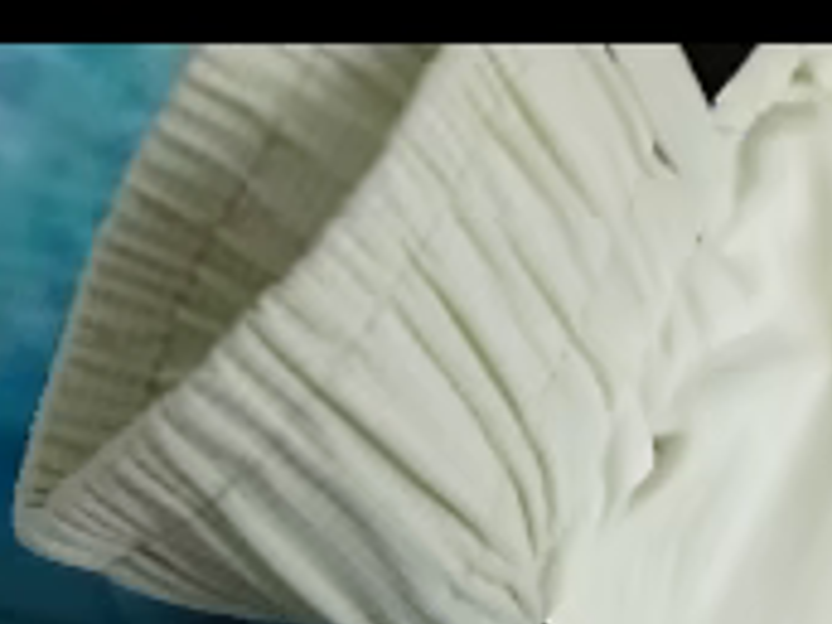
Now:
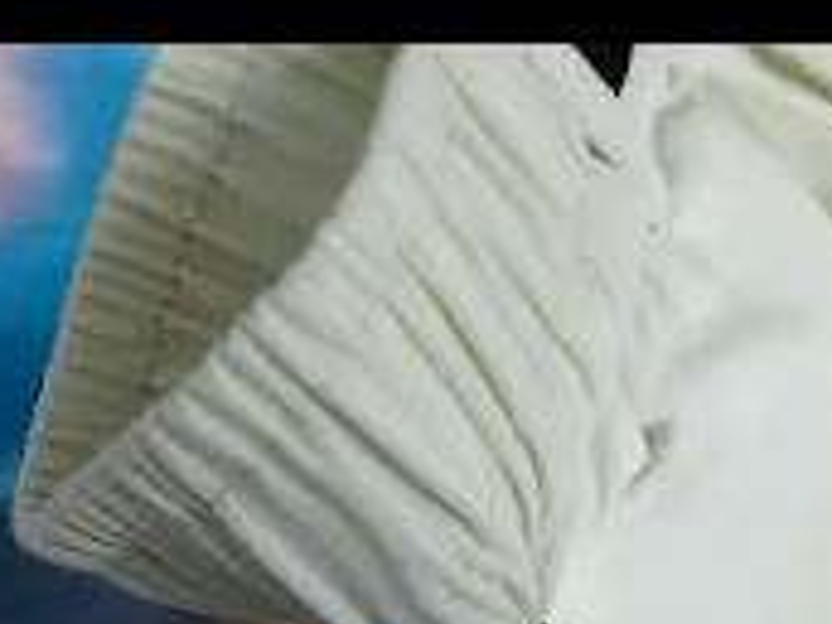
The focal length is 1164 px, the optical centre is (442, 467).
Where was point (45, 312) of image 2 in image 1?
hidden
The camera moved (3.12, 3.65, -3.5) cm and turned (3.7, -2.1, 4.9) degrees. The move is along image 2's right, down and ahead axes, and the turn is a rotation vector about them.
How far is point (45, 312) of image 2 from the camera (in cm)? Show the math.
Same point in image 1: hidden, so can't triangulate
Estimated depth ~ 20.1 cm
